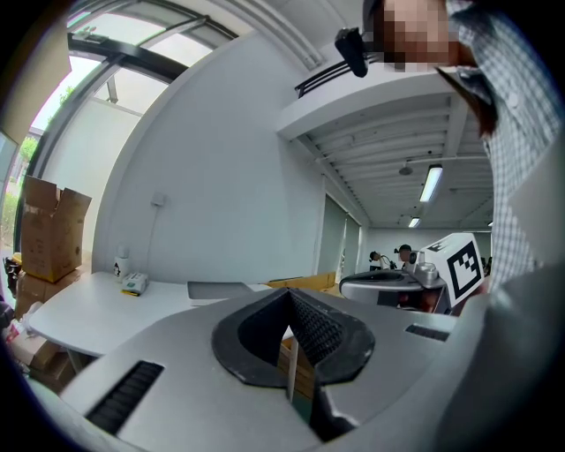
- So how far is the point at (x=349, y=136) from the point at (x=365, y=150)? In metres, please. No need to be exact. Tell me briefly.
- I'd say 0.4 meters.
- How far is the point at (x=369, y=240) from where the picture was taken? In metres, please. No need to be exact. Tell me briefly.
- Around 4.7 meters.
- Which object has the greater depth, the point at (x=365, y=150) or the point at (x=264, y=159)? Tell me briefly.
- The farther one is the point at (x=365, y=150).
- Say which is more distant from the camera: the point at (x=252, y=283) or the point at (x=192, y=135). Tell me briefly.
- It would be the point at (x=252, y=283).
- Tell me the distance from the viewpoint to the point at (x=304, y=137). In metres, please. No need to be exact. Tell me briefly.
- The point at (x=304, y=137) sits about 1.6 meters away.
